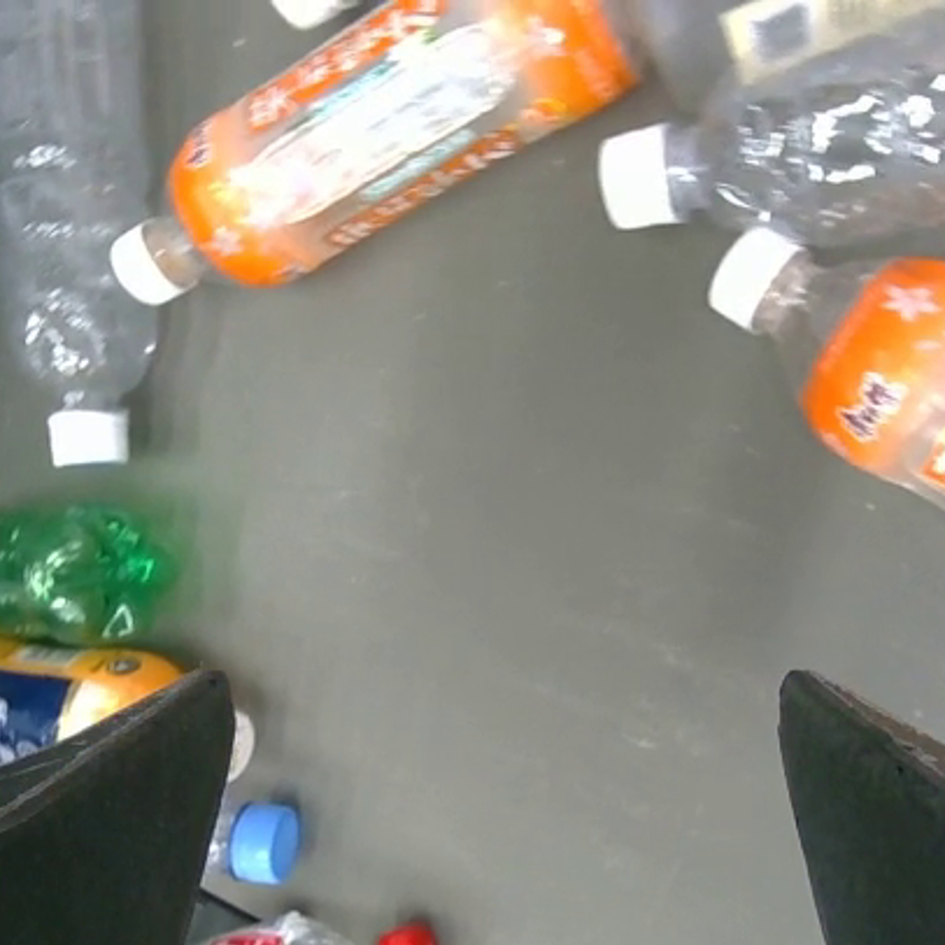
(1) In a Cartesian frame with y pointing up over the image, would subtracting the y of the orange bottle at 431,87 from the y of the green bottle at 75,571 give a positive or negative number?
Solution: negative
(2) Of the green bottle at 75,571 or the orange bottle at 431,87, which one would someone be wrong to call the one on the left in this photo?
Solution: the orange bottle
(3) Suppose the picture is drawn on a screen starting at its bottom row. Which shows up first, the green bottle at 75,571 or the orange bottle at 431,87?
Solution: the green bottle
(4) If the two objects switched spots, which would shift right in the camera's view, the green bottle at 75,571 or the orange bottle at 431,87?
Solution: the green bottle
